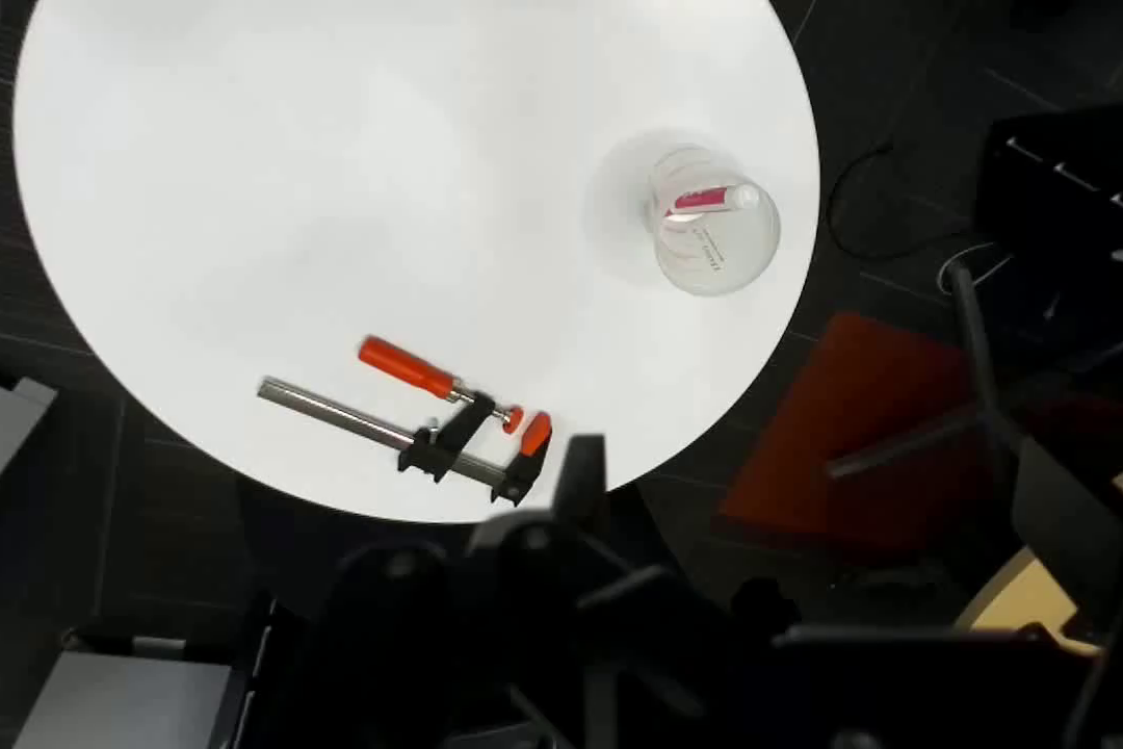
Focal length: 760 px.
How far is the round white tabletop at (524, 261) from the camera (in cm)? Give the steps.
True span ~ 60.4 cm
Edges: (42, 261), (809, 261)
Span in pixels = 809 - 42 = 767 px
Depth = focal length * true span / span in pixels = 760 * 60.4 / 767 = 59.8 cm
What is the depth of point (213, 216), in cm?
57.0
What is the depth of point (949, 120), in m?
1.44
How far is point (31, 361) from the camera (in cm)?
129.4
